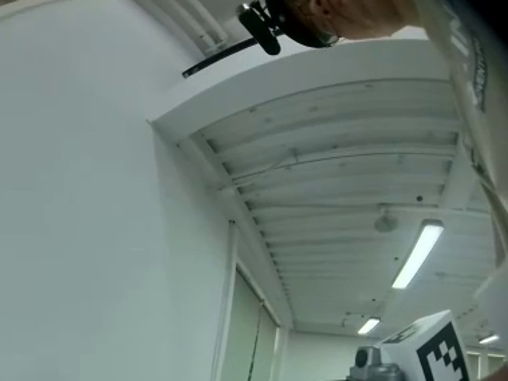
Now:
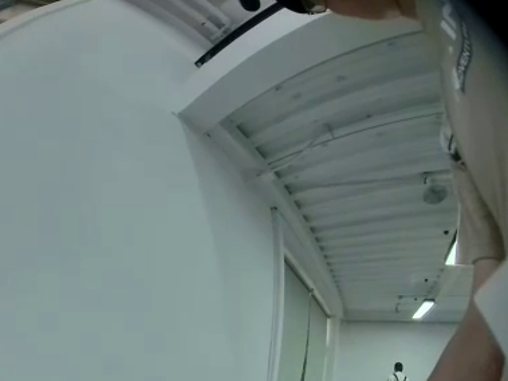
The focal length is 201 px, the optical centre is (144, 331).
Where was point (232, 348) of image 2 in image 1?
[176, 347]
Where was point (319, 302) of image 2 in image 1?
[269, 312]
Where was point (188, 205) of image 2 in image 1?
[145, 211]
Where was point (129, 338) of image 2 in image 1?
[75, 331]
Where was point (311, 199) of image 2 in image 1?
[269, 216]
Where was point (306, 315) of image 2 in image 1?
[255, 323]
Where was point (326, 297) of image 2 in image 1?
[276, 308]
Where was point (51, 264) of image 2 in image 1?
[6, 256]
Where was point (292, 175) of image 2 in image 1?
[254, 192]
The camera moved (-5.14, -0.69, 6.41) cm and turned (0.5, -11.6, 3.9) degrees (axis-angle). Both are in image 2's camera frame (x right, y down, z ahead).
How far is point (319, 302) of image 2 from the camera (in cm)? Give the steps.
In image 1: (269, 312)
Lens distortion: too large to triangulate
Estimated depth ≈ 279.0 cm
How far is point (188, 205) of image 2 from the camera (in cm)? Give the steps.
In image 1: (145, 211)
Lens distortion: too large to triangulate
Estimated depth ≈ 83.6 cm
